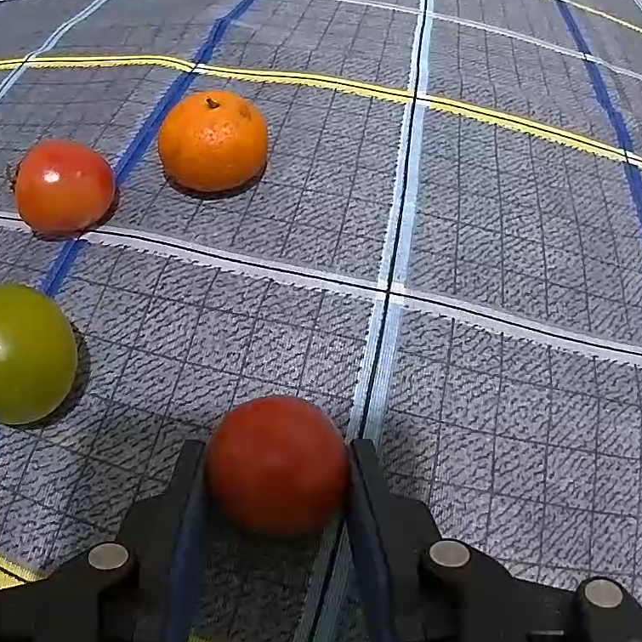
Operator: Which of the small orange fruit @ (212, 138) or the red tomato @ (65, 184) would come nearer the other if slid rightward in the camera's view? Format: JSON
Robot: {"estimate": "the red tomato"}
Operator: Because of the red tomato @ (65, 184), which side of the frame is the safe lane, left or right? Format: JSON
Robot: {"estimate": "right"}
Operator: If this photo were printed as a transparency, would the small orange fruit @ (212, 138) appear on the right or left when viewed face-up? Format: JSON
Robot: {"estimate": "left"}
